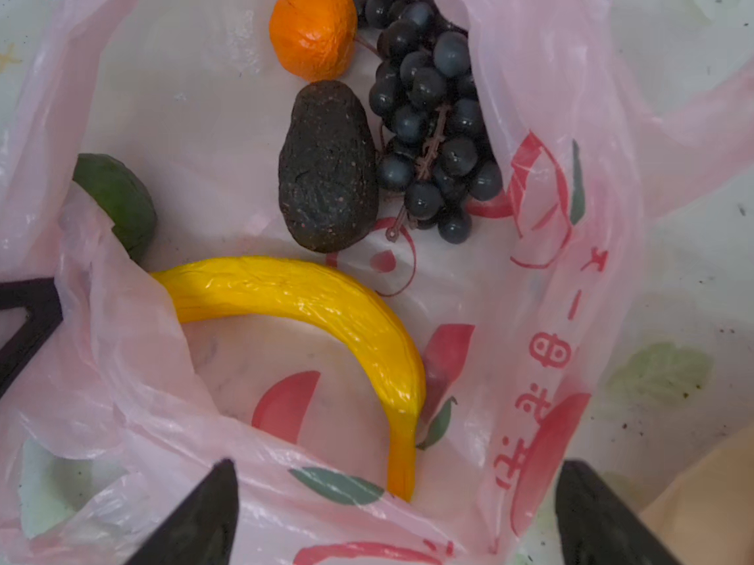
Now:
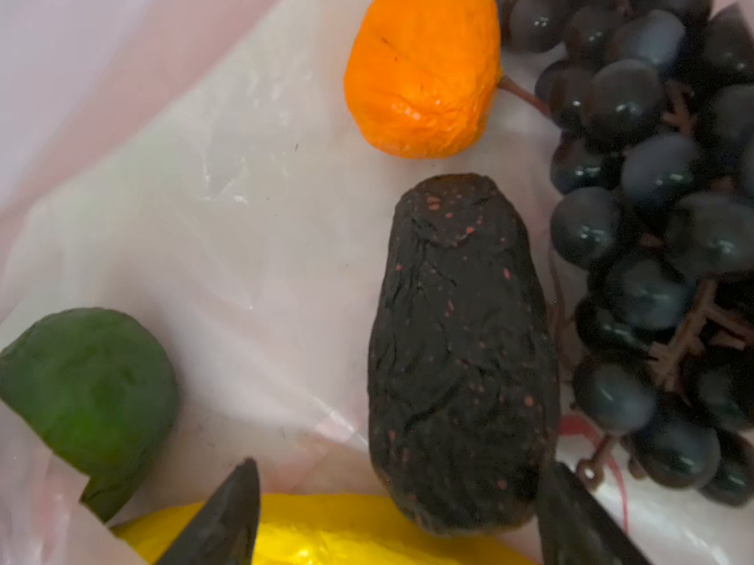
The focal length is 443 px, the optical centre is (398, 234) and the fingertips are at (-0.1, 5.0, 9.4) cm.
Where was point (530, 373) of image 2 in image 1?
[354, 153]
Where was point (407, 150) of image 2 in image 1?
[302, 67]
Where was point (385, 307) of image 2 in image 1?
[288, 135]
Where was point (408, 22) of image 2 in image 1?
out of view
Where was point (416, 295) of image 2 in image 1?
[303, 126]
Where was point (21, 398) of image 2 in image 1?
[76, 178]
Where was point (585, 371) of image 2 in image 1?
[381, 162]
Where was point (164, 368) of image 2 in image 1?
[150, 205]
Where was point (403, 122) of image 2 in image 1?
[298, 46]
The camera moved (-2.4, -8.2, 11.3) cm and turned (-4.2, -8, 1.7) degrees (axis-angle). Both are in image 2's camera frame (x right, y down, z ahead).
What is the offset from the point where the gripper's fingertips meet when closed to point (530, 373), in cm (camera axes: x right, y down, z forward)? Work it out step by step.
Match in image 1: (354, 153)
Lens distortion: small, but non-square pixels can throw off triangulation
Estimated depth ≈ 10.0 cm
Right of the camera ≈ 3.0 cm
Down from the camera ≈ 2.9 cm
From the fingertips = (right, down, depth) − fingertips = (3.0, 2.9, 10.0) − (-0.1, 5.0, 9.4) = (3.1, -2.1, 0.6) cm
Would the fingertips close on that exact spot? maybe
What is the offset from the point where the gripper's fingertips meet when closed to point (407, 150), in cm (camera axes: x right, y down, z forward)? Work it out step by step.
Match in image 1: (302, 67)
Lens distortion: small, but non-square pixels can throw off triangulation
Estimated depth ≈ 13.1 cm
Right of the camera ≈ 0.3 cm
Down from the camera ≈ -2.3 cm
From the fingertips = (right, down, depth) − fingertips = (0.3, -2.3, 13.1) − (-0.1, 5.0, 9.4) = (0.4, -7.3, 3.7) cm
Would the fingertips close on that exact spot? no
